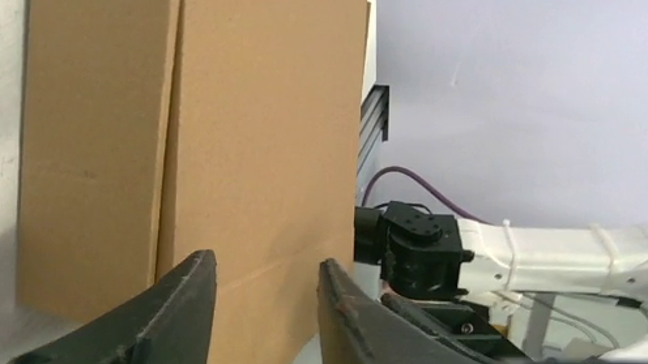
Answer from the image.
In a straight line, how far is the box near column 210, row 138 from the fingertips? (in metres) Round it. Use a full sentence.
The box near column 210, row 138 is located 0.06 m from the end effector's fingertips.
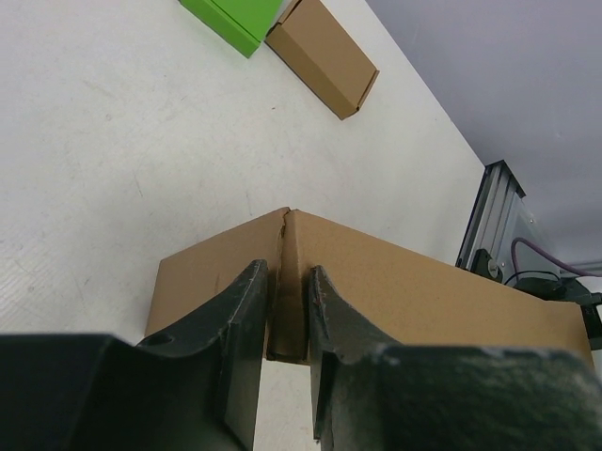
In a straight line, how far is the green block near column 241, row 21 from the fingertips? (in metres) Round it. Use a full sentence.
The green block near column 241, row 21 is located 0.31 m from the end effector's fingertips.
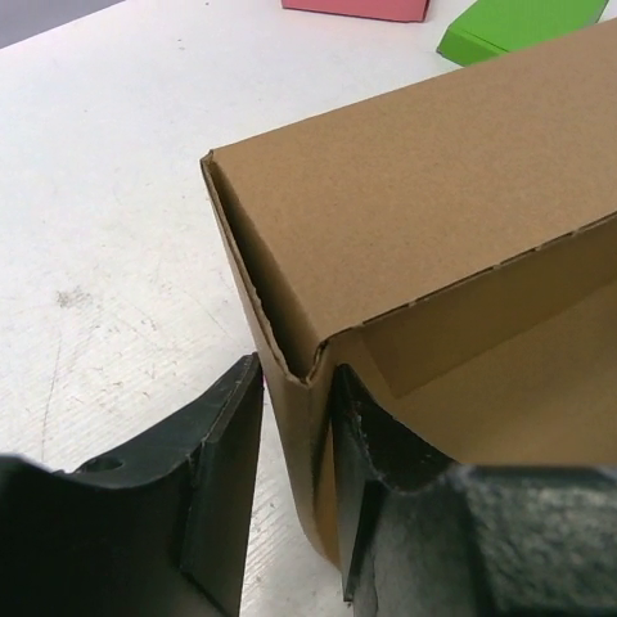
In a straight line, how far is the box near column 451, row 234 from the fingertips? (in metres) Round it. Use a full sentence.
The box near column 451, row 234 is located 0.06 m from the end effector's fingertips.
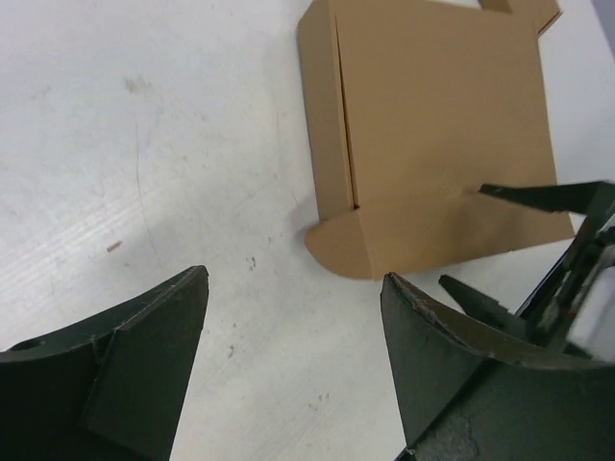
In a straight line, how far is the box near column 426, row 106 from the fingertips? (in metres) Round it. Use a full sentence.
The box near column 426, row 106 is located 0.25 m from the end effector's fingertips.
